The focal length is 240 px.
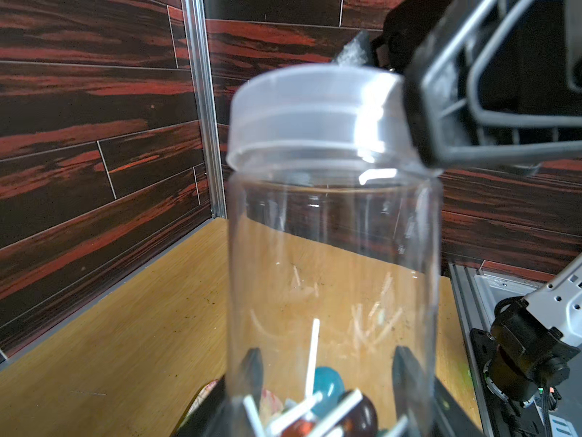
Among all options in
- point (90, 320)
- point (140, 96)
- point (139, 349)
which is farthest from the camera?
point (140, 96)

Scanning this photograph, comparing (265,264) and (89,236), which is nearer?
(265,264)

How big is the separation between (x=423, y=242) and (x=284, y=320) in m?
0.039

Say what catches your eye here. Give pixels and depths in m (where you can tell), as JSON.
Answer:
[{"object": "lid", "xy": [316, 113]}, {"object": "jar", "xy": [333, 246], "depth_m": 0.058}]

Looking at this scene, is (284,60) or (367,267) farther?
(284,60)

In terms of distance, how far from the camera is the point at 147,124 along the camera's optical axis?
22.81 inches

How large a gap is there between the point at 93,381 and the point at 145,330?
3.39 inches

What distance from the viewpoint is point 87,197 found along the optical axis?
49.8cm

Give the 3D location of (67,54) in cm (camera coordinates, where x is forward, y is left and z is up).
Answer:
(44.0, 34.8, 24.2)

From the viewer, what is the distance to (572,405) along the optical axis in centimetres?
32.7

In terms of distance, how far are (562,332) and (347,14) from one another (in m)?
0.619

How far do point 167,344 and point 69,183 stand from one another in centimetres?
30.5

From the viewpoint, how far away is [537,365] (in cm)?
27.9

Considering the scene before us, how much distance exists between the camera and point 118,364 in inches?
16.30

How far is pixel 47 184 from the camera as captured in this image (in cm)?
44.3

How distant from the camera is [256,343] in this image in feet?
0.202

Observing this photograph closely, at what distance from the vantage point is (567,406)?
0.326 m

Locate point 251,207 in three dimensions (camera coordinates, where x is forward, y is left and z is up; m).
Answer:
(0.065, 0.009, 0.003)
